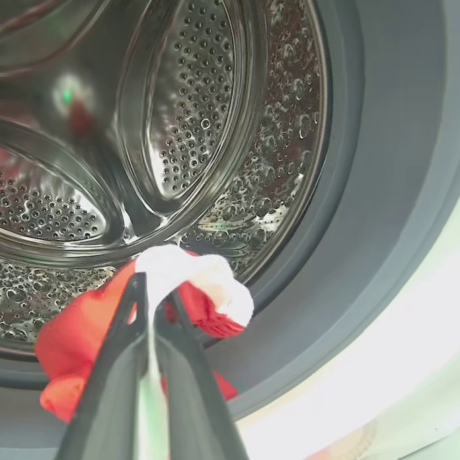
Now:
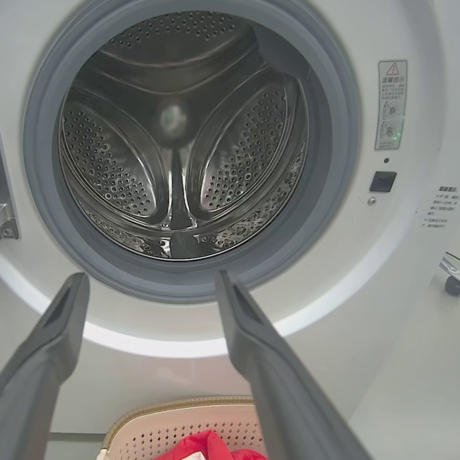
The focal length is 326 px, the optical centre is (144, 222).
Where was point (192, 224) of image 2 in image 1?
[161, 221]
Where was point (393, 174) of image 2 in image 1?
out of view
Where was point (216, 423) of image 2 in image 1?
out of view
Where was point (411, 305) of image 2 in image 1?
out of view
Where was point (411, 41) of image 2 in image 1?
out of view
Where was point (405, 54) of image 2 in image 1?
out of view
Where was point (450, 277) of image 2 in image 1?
out of view
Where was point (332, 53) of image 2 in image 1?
out of view
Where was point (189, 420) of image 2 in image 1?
out of view
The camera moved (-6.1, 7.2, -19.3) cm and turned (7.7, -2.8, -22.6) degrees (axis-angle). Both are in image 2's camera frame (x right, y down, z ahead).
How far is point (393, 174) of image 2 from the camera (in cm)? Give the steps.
In image 1: out of view, so can't triangulate
Depth by eye ≈ 30.0 cm
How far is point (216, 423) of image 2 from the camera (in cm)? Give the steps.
In image 1: out of view, so can't triangulate
Depth by eye ≈ 40.0 cm
